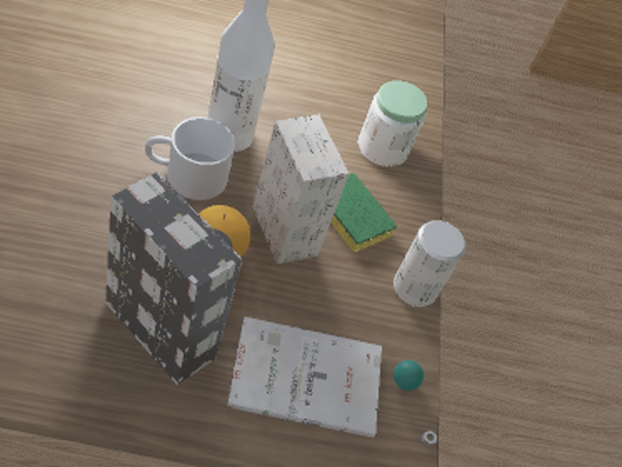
does the camera sit more than 42 centimetres from the box @ (169, 276)
Return a boolean.

True

Range to point (422, 399) (cm)?

116 centimetres

Depth reading at the ball @ (409, 376) (cm)?

113 centimetres

depth from camera for the jar @ (392, 124)
Report lengths in cm.

132 centimetres

Could you estimate how much farther point (462, 104) is from the camera than the mug @ (199, 147) (cm)?

146 centimetres

Quick one: depth of point (267, 180) (cm)?

121 centimetres

